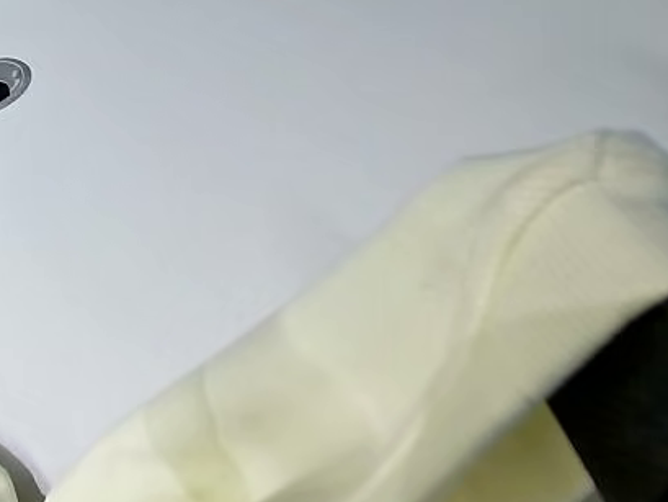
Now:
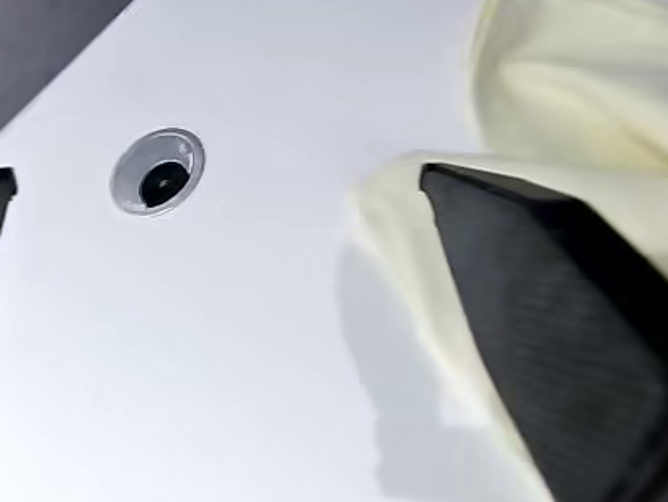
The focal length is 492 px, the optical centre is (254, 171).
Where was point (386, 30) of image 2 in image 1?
[205, 30]
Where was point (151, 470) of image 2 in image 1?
out of view
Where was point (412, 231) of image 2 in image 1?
[141, 160]
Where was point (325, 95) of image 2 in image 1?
[139, 63]
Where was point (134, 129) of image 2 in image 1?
out of view
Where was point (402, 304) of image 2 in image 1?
[108, 204]
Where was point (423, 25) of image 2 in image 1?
[230, 34]
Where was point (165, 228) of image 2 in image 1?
out of view
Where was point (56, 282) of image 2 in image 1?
out of view
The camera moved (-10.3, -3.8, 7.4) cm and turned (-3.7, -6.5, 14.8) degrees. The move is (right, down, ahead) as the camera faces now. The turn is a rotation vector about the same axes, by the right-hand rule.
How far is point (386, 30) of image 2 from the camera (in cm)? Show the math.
In image 1: (205, 30)
Lens distortion: small
Corrected for the turn = (205, 30) rotated by (3.7, 6.5, -14.8) degrees = (221, 7)
Disparity in x = 221 - 386 = -165 px
Pixels from centre = 221 - 254 = -33 px
Depth = (focal length * move right - pixels from centre * move ahead) / disparity = (492 * (-10.3) - (-33) * 7.4) / (-165) = (-5067.6 - (-244.2)) / (-165) = -4823.4 / (-165) = 29.2 cm
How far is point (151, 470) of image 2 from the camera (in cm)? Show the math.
In image 1: out of view, so can't triangulate
Depth ~ 19.8 cm
